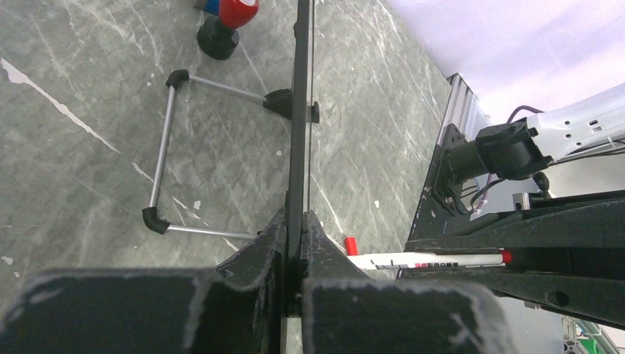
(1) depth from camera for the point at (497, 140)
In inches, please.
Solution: 19.0
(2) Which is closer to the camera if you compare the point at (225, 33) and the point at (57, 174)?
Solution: point at (57, 174)
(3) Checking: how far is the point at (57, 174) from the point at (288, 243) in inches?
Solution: 8.5
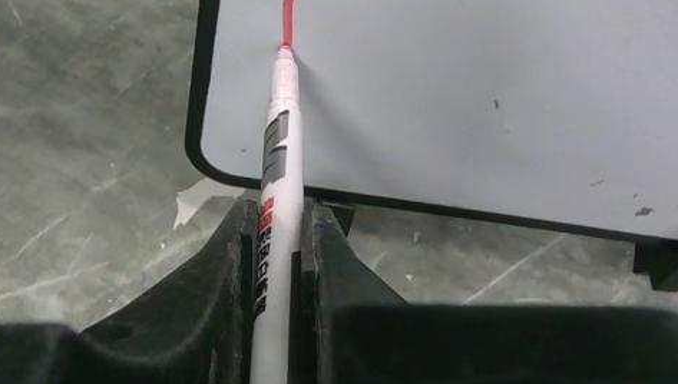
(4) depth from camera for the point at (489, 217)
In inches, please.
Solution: 10.1
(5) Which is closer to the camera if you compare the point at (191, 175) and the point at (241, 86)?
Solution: point at (241, 86)
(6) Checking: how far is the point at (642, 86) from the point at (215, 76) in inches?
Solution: 5.5
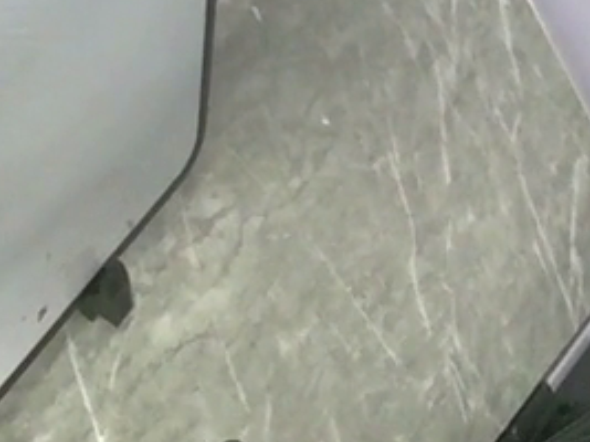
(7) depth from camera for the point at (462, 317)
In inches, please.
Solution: 22.3
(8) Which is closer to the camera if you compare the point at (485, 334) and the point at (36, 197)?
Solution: point at (36, 197)
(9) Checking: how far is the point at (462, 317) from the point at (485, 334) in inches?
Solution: 0.9
